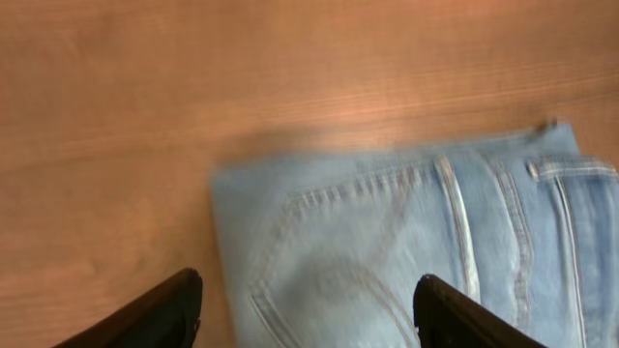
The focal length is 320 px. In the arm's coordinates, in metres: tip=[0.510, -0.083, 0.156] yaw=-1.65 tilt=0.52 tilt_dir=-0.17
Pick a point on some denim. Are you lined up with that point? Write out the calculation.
Denim: pixel (486, 212)
Where the gripper would land: (298, 228)
Offset right in the picture ≈ 0.158 m
Offset up in the picture ≈ 0.014 m
Picture right, in the arm's axes = (cos(yaw), sin(yaw)) = (cos(-1.65), sin(-1.65)) = (-0.079, -0.997)
Picture up, in the arm's axes = (-sin(yaw), cos(yaw)) = (0.997, -0.079)
Move = offset right × picture right + offset up × picture up = 0.158 × (-0.079, -0.997) + 0.014 × (0.997, -0.079) = (0.001, -0.159) m
New position = tip + move = (0.510, -0.083) + (0.001, -0.159) = (0.511, -0.242) m
Distance to move = √(0.001² + (-0.159)²) = 0.159 m
Lined up (within 0.02 m)? 0.159 ≥ 0.02, so no
